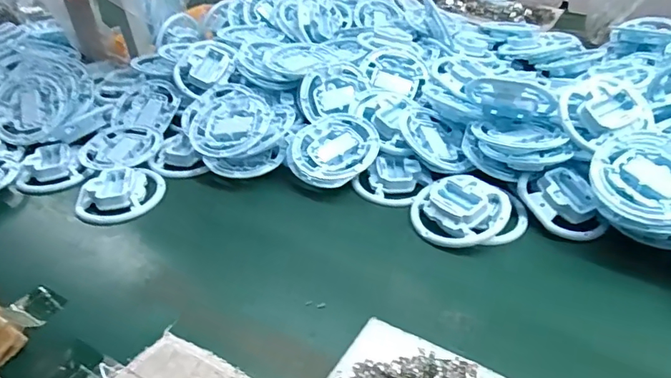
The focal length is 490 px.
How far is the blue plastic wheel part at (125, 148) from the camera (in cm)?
65.8
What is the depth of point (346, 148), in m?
0.592
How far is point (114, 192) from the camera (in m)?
0.572
